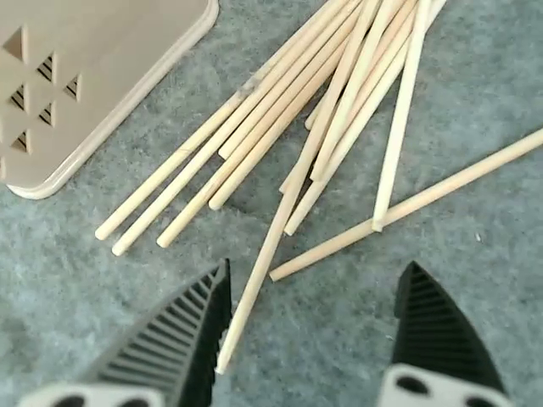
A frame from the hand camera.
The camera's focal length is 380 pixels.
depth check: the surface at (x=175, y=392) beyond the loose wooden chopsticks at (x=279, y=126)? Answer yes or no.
no
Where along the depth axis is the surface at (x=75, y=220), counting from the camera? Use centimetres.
17.0
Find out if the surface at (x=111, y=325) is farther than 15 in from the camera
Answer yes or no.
no
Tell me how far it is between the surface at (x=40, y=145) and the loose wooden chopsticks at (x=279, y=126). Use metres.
0.100
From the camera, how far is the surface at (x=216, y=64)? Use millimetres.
166
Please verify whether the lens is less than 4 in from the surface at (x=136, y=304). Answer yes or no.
no
